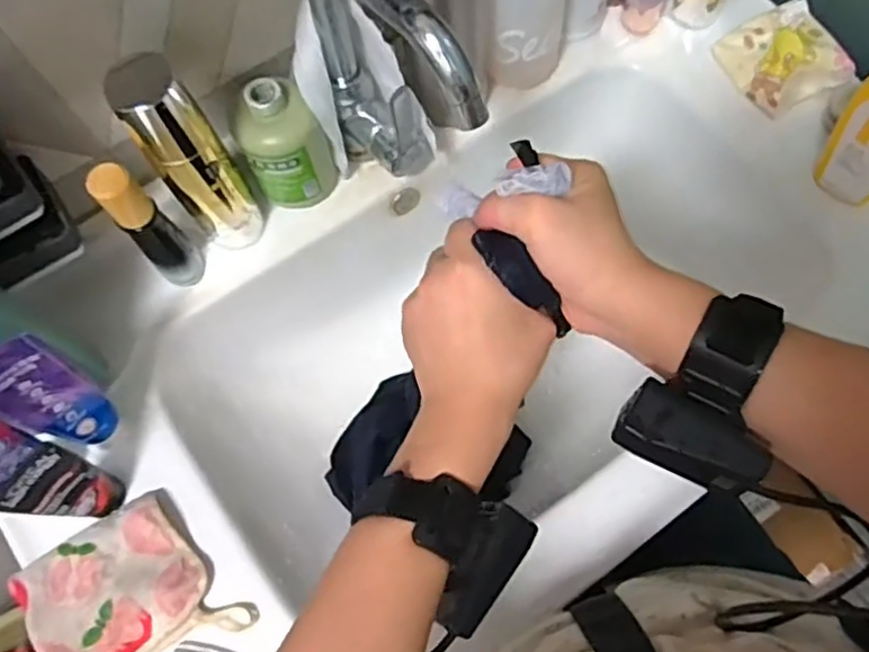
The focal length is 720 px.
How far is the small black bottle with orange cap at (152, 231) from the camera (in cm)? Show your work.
Edges: (92, 168), (199, 280)
Real span ≈ 11.7 cm
Span in pixels = √((199 − 92)² + (280 − 168)²) = 155 px
Depth = focal length × real span ÷ span in pixels = 720 × 11.7 ÷ 155 = 54.3 cm
